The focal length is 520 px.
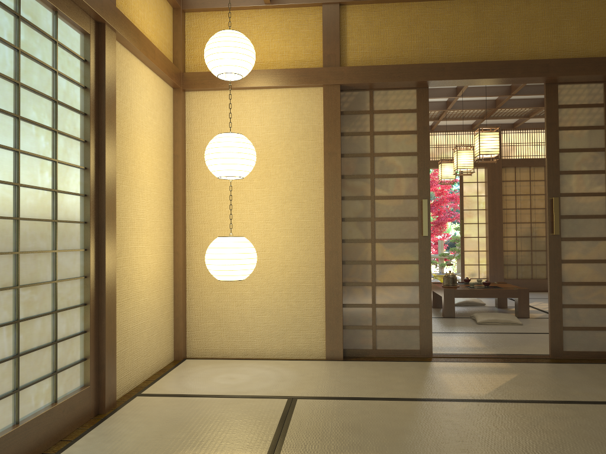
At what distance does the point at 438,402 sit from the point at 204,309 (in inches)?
82.2

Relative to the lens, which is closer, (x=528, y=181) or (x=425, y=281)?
(x=425, y=281)

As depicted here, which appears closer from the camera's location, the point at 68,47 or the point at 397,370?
the point at 68,47

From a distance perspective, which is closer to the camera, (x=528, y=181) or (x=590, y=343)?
(x=590, y=343)

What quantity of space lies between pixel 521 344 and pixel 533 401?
1.72 meters

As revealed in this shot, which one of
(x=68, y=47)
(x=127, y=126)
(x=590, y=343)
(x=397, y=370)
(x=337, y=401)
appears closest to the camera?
(x=68, y=47)

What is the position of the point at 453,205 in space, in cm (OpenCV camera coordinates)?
(356, -51, 1241)

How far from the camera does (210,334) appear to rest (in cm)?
436

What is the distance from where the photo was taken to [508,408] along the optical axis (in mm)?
2972

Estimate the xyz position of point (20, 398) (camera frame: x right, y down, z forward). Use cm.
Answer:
(-125, 76, 231)

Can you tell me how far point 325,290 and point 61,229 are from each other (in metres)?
2.17

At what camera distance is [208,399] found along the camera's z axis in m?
3.19

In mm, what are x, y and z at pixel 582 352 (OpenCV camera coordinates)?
(2239, 1009, 4211)

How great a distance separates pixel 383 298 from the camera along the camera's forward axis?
14.3ft

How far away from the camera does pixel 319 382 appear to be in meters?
3.55

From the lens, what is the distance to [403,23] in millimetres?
4274

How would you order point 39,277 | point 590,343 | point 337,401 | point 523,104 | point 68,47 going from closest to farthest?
point 39,277, point 68,47, point 337,401, point 590,343, point 523,104

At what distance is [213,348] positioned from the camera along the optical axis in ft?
14.3

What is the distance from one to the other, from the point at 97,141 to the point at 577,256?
3685 millimetres

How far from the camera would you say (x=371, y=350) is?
171 inches

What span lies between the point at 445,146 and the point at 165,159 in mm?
6553

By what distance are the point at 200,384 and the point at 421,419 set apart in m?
1.49

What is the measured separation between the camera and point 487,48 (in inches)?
166
